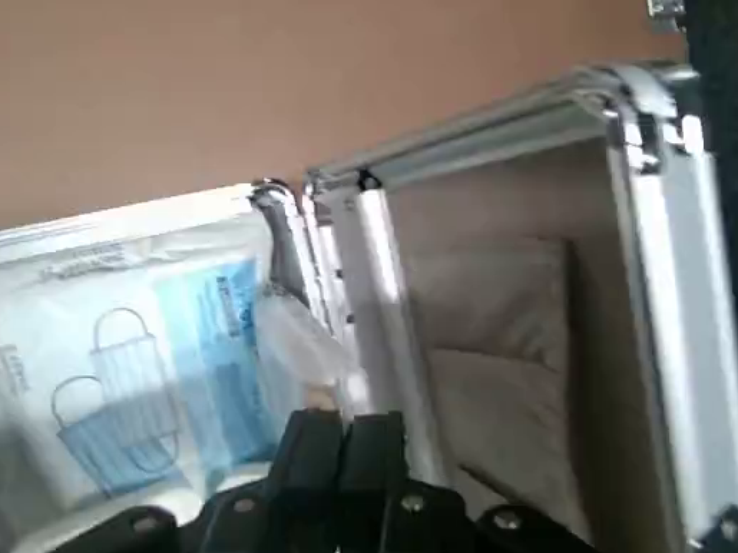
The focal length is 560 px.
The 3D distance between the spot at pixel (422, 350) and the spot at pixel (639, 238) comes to 15.2 centimeters.
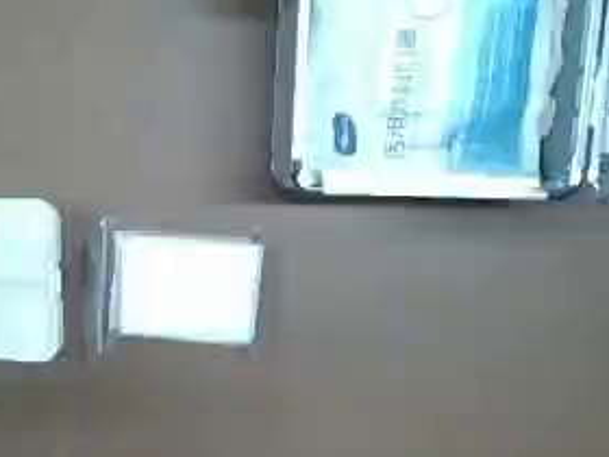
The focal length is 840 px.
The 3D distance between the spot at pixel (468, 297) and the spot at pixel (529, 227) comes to 6.2 centimeters.
